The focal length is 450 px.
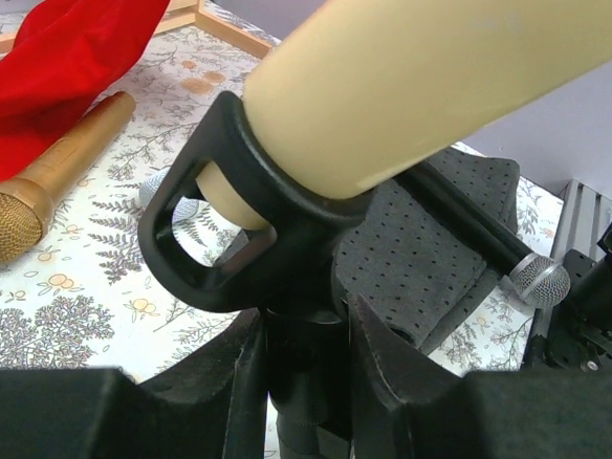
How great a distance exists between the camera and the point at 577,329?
0.415 m

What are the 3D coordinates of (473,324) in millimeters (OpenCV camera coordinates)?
(153, 87, 405)

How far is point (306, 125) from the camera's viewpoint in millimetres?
79

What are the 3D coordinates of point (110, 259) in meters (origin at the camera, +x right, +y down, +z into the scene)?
(-0.149, 0.023, 0.347)

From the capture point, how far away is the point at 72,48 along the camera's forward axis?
1.297 ft

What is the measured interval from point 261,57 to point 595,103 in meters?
0.490

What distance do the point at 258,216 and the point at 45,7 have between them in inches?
19.29

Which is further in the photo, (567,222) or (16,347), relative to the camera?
(567,222)

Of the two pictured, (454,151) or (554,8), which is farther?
(454,151)

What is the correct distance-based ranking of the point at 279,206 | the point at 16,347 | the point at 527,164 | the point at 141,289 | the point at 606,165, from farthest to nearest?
the point at 527,164, the point at 606,165, the point at 141,289, the point at 16,347, the point at 279,206

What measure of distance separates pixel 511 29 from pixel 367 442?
7.4cm

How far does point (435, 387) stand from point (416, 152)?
4.0 cm

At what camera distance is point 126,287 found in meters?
0.333

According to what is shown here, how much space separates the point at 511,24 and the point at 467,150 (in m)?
0.642

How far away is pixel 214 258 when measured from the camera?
37.7cm

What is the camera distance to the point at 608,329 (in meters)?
0.418

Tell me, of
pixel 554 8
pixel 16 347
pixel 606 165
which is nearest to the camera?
pixel 554 8

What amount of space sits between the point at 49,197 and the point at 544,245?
0.519m

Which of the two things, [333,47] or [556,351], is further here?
[556,351]

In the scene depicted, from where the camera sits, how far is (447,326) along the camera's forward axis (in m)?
0.373

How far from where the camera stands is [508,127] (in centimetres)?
71.0

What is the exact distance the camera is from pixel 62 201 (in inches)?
14.78

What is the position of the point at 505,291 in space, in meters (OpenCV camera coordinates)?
(0.204, 0.064, 0.450)
